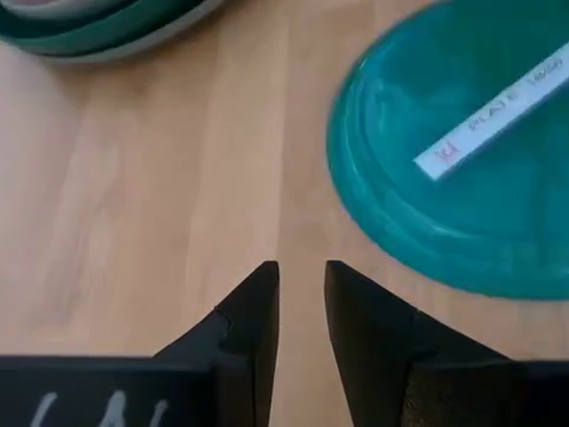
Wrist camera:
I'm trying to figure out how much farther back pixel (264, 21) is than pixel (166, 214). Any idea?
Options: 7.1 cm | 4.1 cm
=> 4.1 cm
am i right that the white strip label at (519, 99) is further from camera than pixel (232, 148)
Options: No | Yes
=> No
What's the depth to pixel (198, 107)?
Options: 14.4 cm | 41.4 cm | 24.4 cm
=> 24.4 cm
